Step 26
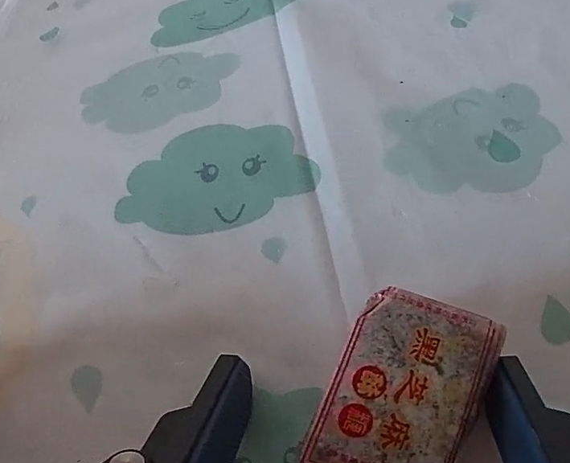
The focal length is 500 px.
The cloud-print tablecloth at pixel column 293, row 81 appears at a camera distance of 18.0 cm.
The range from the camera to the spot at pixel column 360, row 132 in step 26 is 16.3 cm.
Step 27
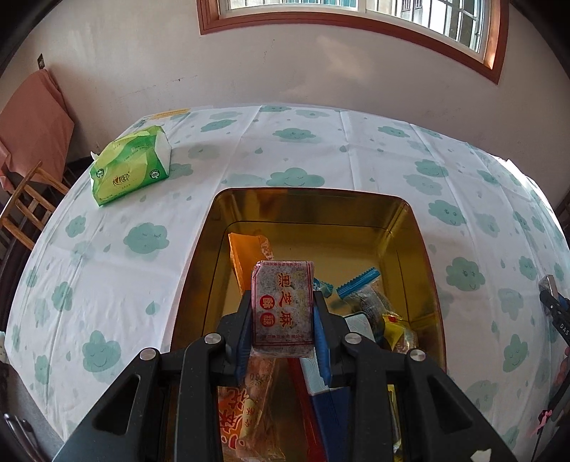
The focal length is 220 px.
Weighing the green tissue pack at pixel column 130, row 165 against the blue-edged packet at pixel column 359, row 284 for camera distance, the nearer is the blue-edged packet.
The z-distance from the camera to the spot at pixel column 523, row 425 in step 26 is 8.2 cm.
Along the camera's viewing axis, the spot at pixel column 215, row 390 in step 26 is 10.1 cm out.
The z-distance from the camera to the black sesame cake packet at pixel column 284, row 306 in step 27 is 10.1 cm.
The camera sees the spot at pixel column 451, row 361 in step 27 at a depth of 13.5 cm.
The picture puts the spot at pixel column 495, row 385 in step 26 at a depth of 10.1 cm.
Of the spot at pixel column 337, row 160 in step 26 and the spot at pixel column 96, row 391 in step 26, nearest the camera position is the spot at pixel column 96, row 391 in step 26.
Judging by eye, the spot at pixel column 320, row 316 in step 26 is 13.3 cm from the camera.
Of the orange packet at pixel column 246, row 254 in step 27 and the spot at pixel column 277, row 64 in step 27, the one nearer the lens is the orange packet at pixel column 246, row 254 in step 27.
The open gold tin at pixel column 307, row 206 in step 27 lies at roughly 19.8 cm from the camera.
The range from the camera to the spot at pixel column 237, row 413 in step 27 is 9.5 cm.
